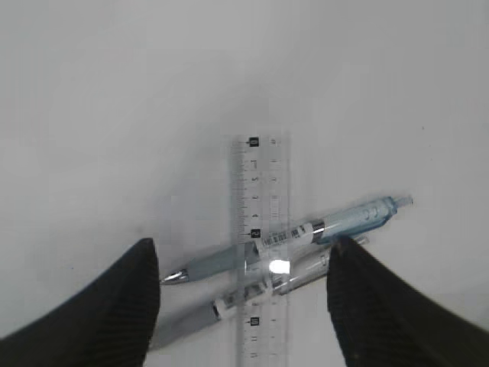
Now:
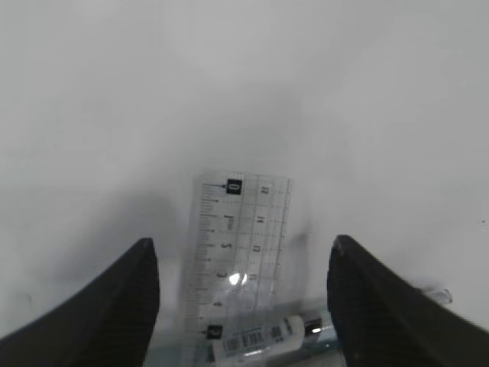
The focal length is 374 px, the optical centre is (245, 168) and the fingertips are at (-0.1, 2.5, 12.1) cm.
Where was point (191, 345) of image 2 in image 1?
[242, 243]
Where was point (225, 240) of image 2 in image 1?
[253, 175]
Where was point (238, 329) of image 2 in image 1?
[270, 232]
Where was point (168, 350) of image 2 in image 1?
[228, 251]
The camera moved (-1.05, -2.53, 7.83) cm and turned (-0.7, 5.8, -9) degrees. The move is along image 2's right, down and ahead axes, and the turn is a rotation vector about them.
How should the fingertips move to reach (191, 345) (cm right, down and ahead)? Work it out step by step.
Same point in image 1: (242, 243)
Lens distortion: small
Without the rotation = (242, 243) rotated by (0.7, -5.8, 9) degrees = (193, 234)
Disparity in y = 234 − 345 = -111 px
Pixels from centre = 234 − 168 = 66 px
Depth = (focal length × move down − pixels from centre × move ahead) / disparity = (374 × (-2.53) − 66 × 7.83) / (-111) = (-946.22 − 516.78) / (-111) = -1463 / (-111) = 13.2 cm
Right of the camera = (x − centre x) × depth / focal length = (191 − 245) × 13.2 / 374 = -1.9 cm
Down from the camera = (y − centre y) × depth / focal length = (345 − 168) × 13.2 / 374 = 6.2 cm
From the fingertips = (right, down, depth) − fingertips = (-1.9, 6.2, 13.2) − (-0.1, 2.5, 12.1) = (-1.8, 3.7, 1.1) cm
Between the fingers? no
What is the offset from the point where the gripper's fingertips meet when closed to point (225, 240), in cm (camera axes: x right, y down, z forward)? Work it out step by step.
Same point in image 1: (253, 175)
Lens distortion: small
Without the rotation = (253, 175) rotated by (0.7, -5.8, 9) degrees = (214, 169)
Disparity in y = 169 − 240 = -71 px
Pixels from centre = 169 − 168 = 1 px
Depth = (focal length × move down − pixels from centre × move ahead) / disparity = (374 × (-2.53) − 1 × 7.83) / (-71) = (-946.22 − 7.83) / (-71) = -954.05 / (-71) = 13.4 cm
Right of the camera = (x − centre x) × depth / focal length = (225 − 245) × 13.4 / 374 = -0.7 cm
Down from the camera = (y − centre y) × depth / focal length = (240 − 168) × 13.4 / 374 = 2.6 cm
From the fingertips = (right, down, depth) − fingertips = (-0.7, 2.6, 13.4) − (-0.1, 2.5, 12.1) = (-0.6, 0.1, 1.3) cm
Between the fingers? maybe
